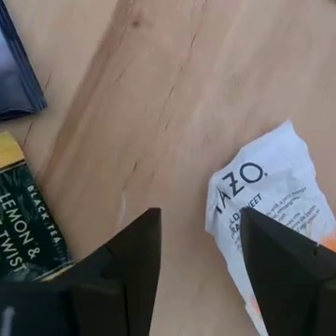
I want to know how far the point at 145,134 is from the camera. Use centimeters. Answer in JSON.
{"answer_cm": 12.3}
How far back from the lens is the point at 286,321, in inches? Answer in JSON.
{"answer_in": 2.8}
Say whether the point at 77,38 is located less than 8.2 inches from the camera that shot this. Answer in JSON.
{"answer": true}
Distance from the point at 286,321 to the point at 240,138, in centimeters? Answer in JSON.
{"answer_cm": 8.0}
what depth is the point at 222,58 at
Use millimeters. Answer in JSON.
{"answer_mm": 132}
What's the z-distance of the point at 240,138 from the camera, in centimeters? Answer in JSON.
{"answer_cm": 13.4}
